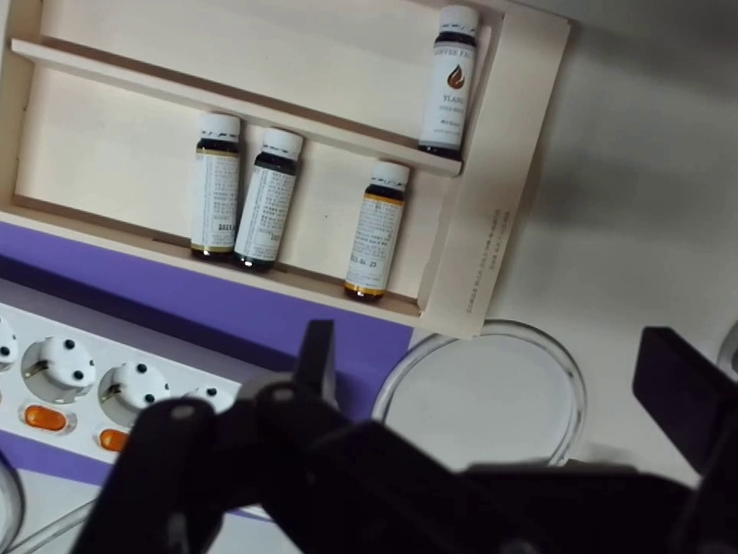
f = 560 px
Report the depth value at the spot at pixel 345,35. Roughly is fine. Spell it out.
Thirty-two centimetres.
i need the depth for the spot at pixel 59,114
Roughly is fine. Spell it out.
Thirty-two centimetres.
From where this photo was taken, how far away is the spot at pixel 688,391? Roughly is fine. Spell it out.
Thirteen centimetres.
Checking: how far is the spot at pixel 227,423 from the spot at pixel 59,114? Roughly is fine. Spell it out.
Twenty-eight centimetres.
